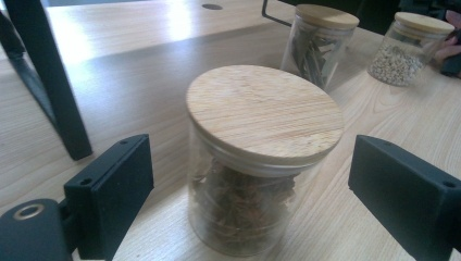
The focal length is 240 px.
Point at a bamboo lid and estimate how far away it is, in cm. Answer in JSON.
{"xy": [266, 117], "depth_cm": 9.5}
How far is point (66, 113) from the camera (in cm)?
14.3
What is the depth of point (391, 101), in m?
0.30
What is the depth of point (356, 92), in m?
0.30
